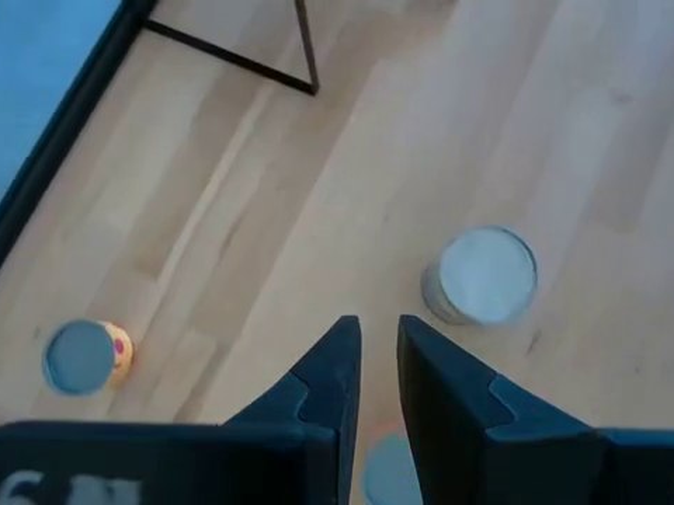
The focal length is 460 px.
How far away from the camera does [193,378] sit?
1.334 ft

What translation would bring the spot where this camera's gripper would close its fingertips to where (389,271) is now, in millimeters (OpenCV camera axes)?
(38, -3, 306)

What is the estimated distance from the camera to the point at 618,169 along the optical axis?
42.1 cm

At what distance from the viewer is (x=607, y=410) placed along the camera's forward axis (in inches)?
15.09

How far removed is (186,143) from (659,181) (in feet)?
1.47

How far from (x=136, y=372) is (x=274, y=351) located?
12.8cm

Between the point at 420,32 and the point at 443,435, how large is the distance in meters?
0.46

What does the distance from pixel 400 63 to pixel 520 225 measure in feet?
0.65

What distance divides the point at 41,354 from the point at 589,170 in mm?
538

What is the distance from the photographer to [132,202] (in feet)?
1.45

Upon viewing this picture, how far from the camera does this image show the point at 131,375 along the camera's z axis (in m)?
0.41

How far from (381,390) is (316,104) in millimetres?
278

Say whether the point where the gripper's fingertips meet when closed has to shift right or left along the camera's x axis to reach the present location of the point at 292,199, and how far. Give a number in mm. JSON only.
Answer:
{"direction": "left", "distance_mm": 51}

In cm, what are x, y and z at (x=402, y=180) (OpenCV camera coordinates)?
(6.1, -6.8, 43.1)

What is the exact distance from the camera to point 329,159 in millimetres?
438

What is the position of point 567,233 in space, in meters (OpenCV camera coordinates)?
(0.209, -0.017, 0.413)

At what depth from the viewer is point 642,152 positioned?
423 millimetres

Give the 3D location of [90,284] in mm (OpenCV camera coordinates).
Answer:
(-234, 30, 428)

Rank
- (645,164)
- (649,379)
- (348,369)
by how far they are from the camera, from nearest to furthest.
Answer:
(348,369) → (649,379) → (645,164)

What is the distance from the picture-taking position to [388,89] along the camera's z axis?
1.471ft

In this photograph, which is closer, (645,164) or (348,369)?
(348,369)

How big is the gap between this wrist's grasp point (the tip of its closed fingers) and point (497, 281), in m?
0.23

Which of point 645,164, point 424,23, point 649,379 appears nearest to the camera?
point 649,379

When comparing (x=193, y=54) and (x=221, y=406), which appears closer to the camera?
(x=221, y=406)

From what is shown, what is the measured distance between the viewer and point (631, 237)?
1.342 ft

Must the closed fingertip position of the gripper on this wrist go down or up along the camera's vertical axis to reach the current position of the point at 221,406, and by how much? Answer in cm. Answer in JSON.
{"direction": "down", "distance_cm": 11.6}

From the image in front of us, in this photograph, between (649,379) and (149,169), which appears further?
(149,169)
